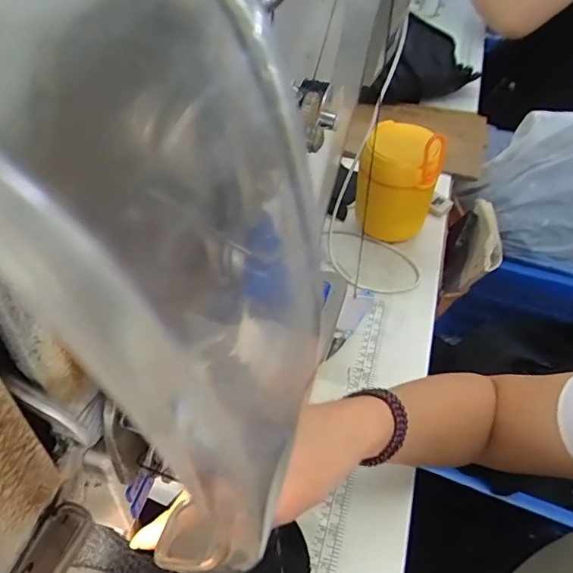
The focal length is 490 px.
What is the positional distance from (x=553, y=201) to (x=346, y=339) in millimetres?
525

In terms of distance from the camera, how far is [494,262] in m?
0.624

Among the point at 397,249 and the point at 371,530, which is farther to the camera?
the point at 397,249

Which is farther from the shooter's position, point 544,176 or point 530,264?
point 530,264

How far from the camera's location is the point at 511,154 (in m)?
0.767

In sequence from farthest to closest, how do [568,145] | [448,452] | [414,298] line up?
[568,145]
[414,298]
[448,452]

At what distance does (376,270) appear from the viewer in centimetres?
60.6

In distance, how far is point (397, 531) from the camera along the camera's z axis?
0.404 m

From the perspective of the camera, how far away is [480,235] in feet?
2.193

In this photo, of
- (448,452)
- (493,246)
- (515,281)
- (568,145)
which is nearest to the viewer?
(448,452)

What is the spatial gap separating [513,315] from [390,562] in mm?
644

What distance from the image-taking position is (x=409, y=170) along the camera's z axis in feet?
1.811

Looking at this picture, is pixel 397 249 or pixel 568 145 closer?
pixel 397 249

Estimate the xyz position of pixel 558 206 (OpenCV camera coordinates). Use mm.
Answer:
(467, -137, 835)

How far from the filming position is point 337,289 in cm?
45.1

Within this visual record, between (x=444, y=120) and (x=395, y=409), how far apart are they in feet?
2.139

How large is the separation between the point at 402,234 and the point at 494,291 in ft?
1.181

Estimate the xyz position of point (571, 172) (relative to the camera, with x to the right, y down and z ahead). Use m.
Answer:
(0.460, -0.185, 0.789)

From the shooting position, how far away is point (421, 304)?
572 mm

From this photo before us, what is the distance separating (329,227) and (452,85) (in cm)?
39.1

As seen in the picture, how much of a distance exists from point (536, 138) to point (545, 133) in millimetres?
14

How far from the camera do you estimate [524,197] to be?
80.1cm

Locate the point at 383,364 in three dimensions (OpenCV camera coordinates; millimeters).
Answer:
(103, 83, 515)
